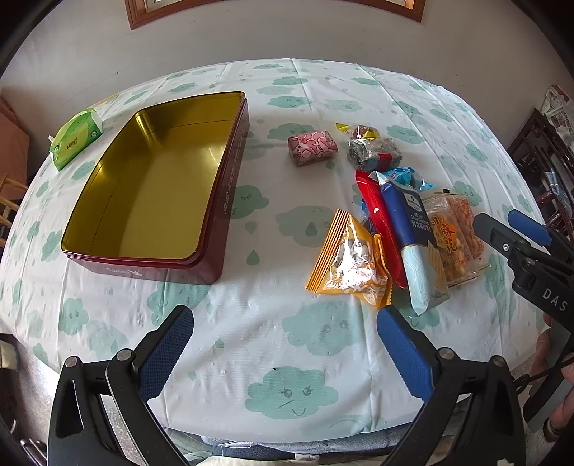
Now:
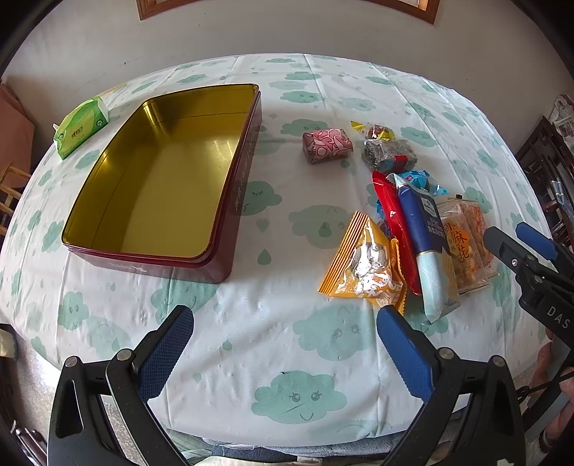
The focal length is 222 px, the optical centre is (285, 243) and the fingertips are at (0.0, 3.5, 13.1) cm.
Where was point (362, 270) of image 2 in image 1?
[346, 266]
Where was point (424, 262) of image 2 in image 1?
[409, 256]
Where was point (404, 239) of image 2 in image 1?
[388, 234]
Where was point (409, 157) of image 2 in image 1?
[394, 155]
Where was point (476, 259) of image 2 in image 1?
[465, 251]
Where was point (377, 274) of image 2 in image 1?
[361, 269]
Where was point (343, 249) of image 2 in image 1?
[327, 246]
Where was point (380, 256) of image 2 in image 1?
[363, 251]
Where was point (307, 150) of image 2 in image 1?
[292, 153]
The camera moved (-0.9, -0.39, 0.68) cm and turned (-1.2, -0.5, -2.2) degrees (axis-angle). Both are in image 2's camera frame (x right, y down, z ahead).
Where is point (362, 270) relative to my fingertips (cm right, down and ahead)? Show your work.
In image 1: (346, 266)
Lens distortion: too large to triangulate
Depth ≈ 14.8 cm
Right of the camera ≈ 5.3 cm
Down from the camera ≈ 1.9 cm
Offset = (right, down, depth) - fingertips = (5.3, 1.9, 14.8) - (0.0, 3.5, 13.1) = (5.3, -1.6, 1.7) cm
Between the fingers? no
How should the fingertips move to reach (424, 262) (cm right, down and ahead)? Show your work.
In image 1: (409, 256)
Lens distortion: too large to triangulate
Depth ≈ 13.9 cm
Right of the camera ≈ 10.2 cm
Down from the camera ≈ 1.4 cm
Offset = (right, down, depth) - fingertips = (10.2, 1.4, 13.9) - (0.0, 3.5, 13.1) = (10.2, -2.1, 0.8) cm
Between the fingers? no
